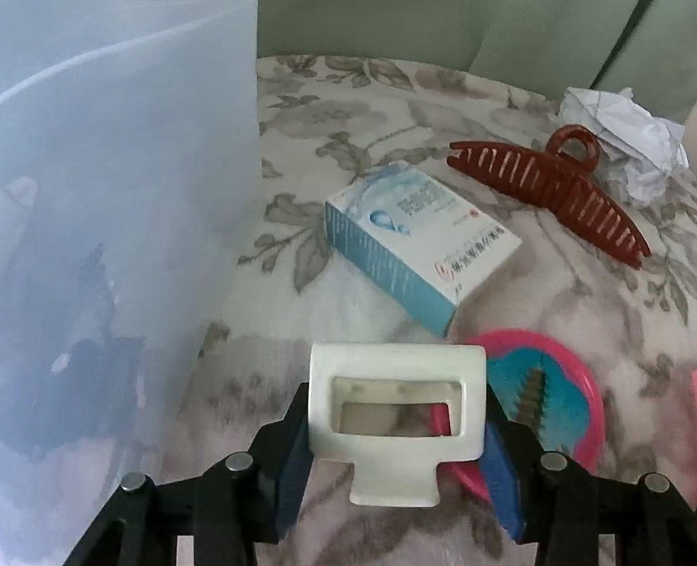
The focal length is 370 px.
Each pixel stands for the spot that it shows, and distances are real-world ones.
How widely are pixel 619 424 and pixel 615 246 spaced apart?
3.85 inches

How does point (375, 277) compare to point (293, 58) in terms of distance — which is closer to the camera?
point (375, 277)

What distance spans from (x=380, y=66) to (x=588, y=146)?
0.596 ft

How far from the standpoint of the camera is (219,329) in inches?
5.50

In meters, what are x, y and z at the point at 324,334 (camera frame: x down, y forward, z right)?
(0.019, 0.139, -0.009)

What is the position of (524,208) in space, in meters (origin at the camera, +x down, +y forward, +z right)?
(-0.043, 0.186, 0.097)

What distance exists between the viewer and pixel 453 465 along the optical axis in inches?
4.24

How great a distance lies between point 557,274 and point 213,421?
0.541 feet

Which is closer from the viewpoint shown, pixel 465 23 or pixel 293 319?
pixel 293 319

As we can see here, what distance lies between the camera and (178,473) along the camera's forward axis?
0.347 feet

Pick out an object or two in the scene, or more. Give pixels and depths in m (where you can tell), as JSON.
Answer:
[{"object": "clear plastic container", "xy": [84, 188]}, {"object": "white rectangular clip", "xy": [397, 414], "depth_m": 0.122}, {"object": "pink round mirror", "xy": [543, 402]}, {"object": "crumpled white paper", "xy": [626, 140], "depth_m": 0.156}]

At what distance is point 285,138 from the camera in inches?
8.54

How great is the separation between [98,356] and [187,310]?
0.051 m

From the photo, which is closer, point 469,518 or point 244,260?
point 469,518

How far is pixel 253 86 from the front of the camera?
12.4 centimetres

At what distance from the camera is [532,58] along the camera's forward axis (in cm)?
23.2

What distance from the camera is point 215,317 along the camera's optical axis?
0.469 feet

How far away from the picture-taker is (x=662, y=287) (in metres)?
0.158
